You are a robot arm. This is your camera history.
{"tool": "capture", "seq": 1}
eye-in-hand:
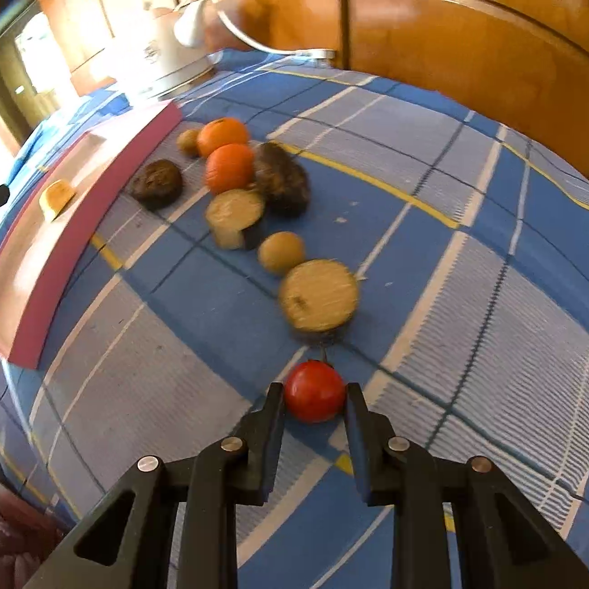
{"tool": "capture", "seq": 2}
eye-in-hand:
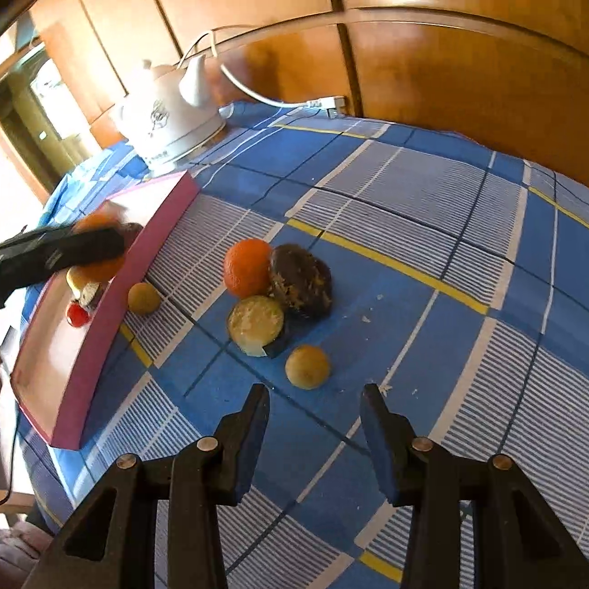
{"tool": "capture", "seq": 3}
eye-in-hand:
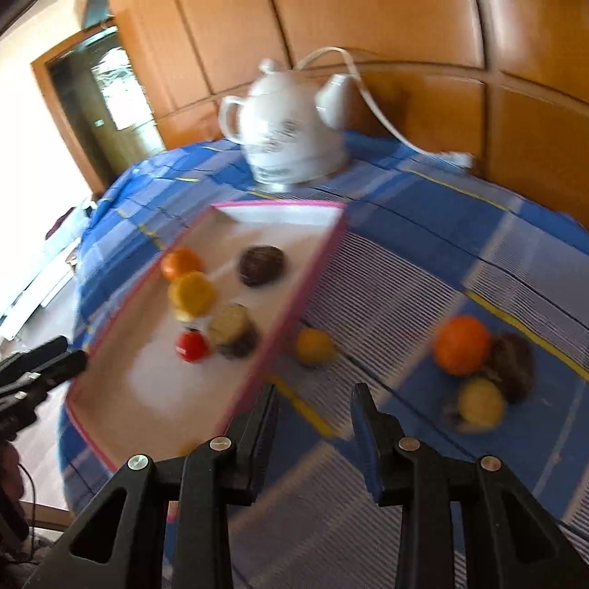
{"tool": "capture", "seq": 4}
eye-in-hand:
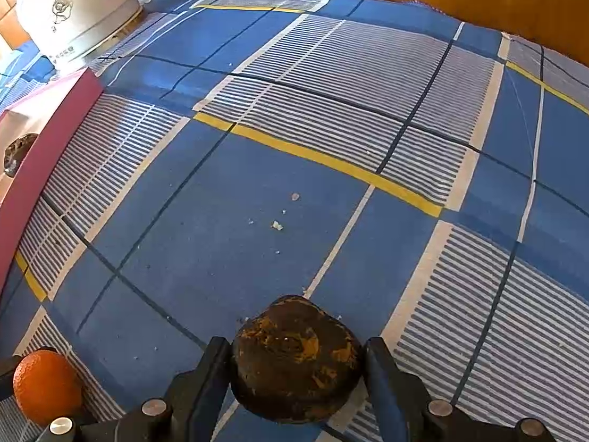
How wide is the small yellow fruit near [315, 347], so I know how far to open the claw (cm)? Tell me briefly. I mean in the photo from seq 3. That'd be about 2.8cm.
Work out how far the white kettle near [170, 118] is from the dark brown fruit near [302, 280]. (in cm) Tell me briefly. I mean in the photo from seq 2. The distance is about 34.5cm.
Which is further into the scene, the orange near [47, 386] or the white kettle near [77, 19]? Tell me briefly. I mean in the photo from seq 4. The white kettle is further away.
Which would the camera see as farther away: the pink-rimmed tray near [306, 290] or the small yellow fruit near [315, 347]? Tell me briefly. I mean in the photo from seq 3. Probably the pink-rimmed tray.
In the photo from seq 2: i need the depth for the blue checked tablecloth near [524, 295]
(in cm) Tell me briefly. Around 14.7cm.
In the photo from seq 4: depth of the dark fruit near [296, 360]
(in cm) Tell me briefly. Its depth is about 10.5cm.
